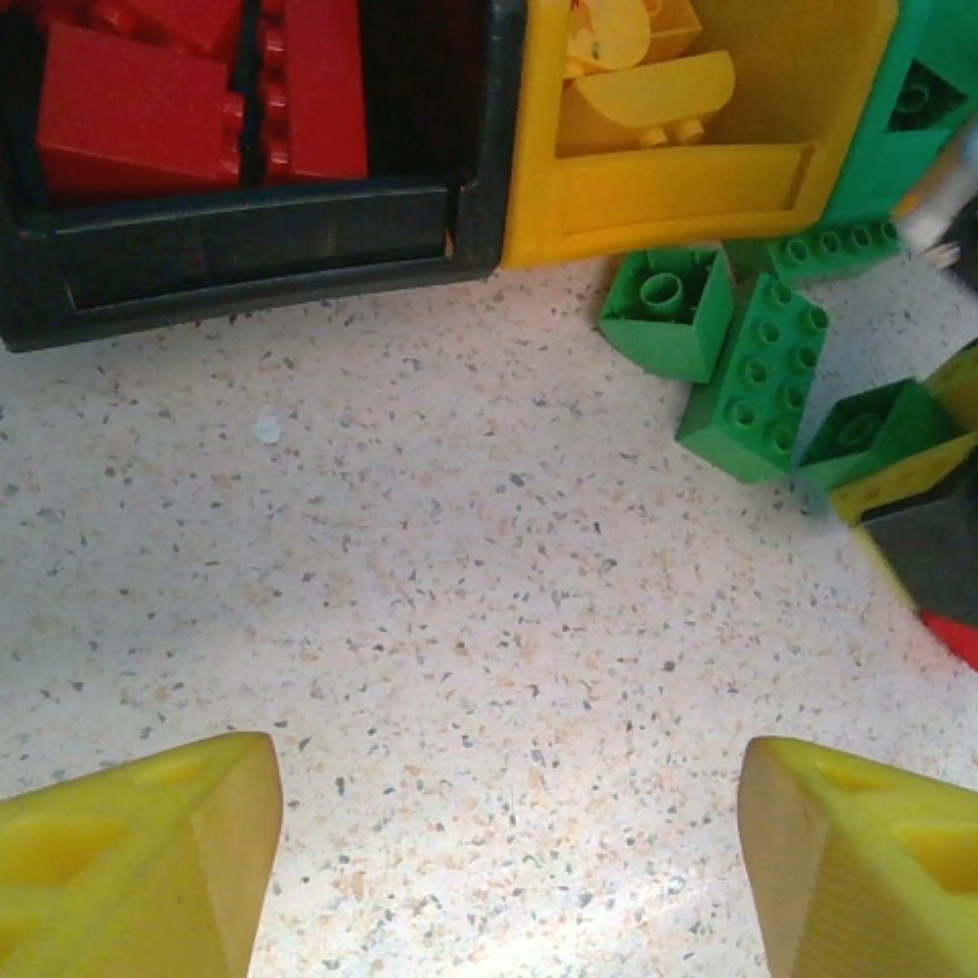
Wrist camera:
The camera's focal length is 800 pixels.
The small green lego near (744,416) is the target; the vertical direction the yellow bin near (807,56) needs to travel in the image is down.
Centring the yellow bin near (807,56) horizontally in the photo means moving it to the left.
